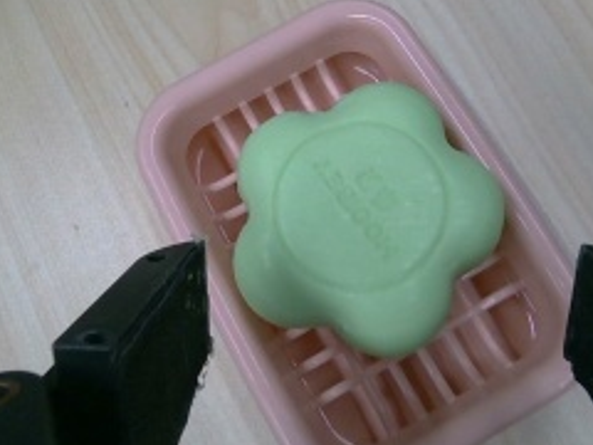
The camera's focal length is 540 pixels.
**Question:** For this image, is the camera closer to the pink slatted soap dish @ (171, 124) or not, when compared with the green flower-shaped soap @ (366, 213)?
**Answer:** no

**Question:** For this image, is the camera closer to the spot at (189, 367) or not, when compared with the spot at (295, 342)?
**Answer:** yes

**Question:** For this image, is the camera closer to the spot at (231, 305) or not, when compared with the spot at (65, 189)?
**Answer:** yes

